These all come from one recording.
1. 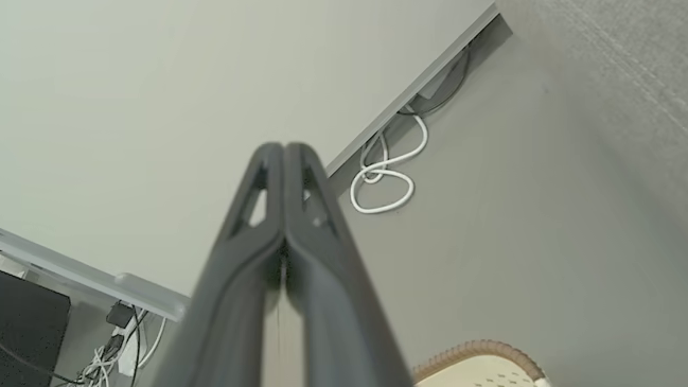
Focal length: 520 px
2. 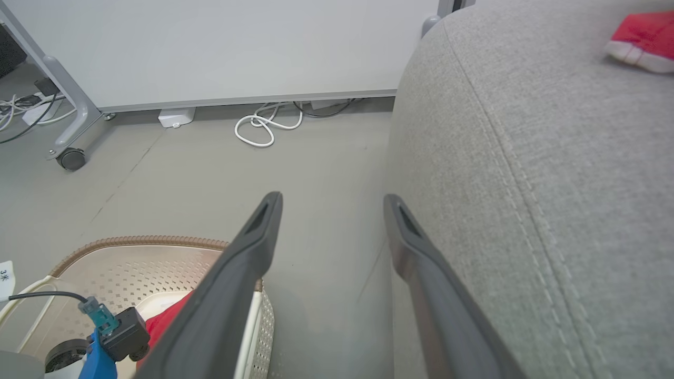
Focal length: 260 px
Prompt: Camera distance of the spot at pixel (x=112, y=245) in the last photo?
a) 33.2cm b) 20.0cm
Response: a

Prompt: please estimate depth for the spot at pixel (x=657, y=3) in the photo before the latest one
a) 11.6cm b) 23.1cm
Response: b

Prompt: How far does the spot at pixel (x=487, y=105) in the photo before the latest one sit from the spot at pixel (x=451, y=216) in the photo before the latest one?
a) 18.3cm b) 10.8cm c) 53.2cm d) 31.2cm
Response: a

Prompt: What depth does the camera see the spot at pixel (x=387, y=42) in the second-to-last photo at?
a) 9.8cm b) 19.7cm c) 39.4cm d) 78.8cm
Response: d

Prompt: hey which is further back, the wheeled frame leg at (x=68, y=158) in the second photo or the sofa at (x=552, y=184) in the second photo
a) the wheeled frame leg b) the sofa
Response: a

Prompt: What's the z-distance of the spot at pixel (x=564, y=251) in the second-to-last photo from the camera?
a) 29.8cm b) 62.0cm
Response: b

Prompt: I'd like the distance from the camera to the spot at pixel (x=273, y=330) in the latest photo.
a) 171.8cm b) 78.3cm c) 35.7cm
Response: c

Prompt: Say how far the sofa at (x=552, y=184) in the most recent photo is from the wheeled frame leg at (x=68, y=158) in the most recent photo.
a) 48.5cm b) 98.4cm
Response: b

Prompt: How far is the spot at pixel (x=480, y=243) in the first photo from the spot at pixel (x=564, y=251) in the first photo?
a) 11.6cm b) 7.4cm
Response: a

